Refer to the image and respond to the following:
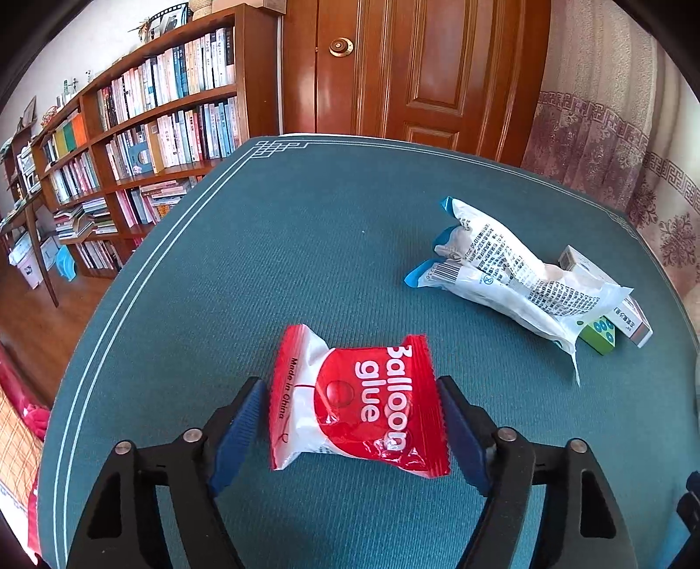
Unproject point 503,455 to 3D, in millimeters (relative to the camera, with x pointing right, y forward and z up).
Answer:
(45, 62, -44)

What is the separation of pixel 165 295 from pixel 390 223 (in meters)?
0.18

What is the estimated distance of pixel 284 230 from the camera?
20.3 cm

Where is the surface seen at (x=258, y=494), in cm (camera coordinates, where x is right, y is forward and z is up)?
(-4.2, 9.3, -8.3)

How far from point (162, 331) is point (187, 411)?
0.06 m

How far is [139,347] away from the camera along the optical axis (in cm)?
13.2

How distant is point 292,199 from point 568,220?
0.35 metres

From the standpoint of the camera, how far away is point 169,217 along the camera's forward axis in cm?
22.0

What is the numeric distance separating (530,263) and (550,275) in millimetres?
14

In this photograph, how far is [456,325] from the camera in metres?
0.15

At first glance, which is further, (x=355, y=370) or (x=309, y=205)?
(x=309, y=205)

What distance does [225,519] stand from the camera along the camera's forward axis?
0.08 meters

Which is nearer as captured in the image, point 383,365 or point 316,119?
point 383,365

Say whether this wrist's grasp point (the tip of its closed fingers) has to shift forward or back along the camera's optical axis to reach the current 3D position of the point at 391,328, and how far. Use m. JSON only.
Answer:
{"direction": "forward", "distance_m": 0.020}

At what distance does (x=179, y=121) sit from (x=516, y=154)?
1169 millimetres

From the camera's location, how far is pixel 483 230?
131 millimetres

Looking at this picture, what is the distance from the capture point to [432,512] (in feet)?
0.30

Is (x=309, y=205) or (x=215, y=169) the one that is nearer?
(x=309, y=205)

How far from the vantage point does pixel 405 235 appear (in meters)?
0.20

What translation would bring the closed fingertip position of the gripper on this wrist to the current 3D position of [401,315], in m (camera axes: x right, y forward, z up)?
(0.029, 0.026, 0.031)

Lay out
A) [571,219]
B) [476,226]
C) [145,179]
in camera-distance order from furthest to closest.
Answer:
[145,179]
[571,219]
[476,226]

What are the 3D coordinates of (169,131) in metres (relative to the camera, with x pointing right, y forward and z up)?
(-0.633, 0.623, 0.612)

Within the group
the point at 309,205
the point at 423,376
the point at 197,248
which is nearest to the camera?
the point at 423,376

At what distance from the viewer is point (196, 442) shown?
0.07 m

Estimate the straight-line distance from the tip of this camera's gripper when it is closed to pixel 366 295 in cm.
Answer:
5.5

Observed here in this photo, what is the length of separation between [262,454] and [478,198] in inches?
11.73

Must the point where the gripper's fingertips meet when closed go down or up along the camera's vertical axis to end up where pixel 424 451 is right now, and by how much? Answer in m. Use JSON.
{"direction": "down", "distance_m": 0.022}
